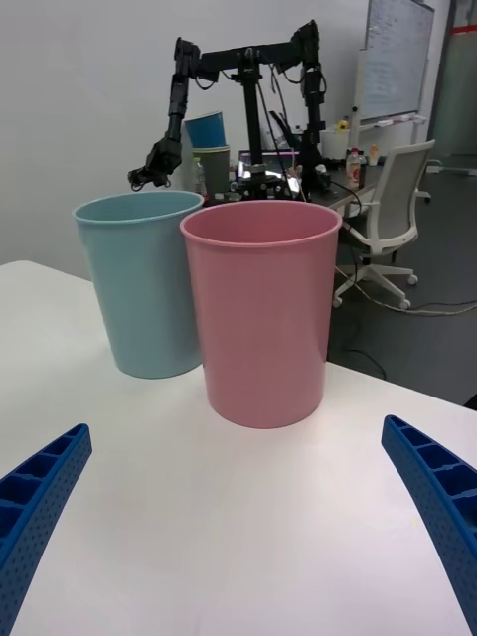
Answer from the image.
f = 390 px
line length point <215, 443> to the light blue bin at <138, 282> (centimetres) ... 21
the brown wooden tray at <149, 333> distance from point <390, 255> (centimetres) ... Not in view.
point <199, 171> to point <151, 494> dist (centimetres) ... 191
distance camera to point <106, 238> (centimetres) ... 44
the pink bin at <263, 307> camera depth (centimetres) ... 36
